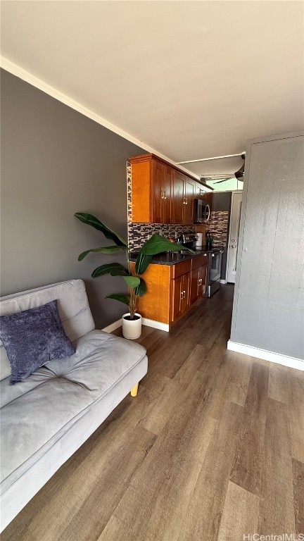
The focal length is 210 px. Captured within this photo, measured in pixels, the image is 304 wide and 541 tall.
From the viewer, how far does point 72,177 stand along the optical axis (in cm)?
210

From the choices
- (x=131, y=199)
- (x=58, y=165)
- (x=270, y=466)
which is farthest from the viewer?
(x=131, y=199)

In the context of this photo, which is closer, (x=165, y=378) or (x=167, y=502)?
(x=167, y=502)

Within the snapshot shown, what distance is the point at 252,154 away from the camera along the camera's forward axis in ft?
7.06

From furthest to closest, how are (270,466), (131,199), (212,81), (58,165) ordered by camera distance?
1. (131,199)
2. (58,165)
3. (212,81)
4. (270,466)

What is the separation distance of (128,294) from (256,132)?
2.61 m

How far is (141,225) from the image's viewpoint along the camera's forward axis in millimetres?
3221

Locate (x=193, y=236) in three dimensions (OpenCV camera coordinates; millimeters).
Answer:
(951, -775, 4844)

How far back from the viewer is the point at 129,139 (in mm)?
2754

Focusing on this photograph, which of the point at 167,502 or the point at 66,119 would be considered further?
the point at 66,119

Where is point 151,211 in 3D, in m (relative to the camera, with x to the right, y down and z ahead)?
(0.00, -0.79, 2.87)

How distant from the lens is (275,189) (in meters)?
2.08

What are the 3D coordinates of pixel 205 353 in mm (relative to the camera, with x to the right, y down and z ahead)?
(621, 954, 2461)

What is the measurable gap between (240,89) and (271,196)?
96 centimetres

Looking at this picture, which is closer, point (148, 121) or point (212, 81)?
point (212, 81)

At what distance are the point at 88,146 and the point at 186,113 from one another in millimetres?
1049

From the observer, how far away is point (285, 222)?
208cm

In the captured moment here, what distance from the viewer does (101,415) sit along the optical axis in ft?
4.31

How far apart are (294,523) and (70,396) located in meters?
1.29

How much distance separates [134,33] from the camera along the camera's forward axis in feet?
4.18

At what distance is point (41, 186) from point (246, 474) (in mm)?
2522

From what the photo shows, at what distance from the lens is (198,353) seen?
8.05 ft

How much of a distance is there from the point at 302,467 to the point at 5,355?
196 centimetres
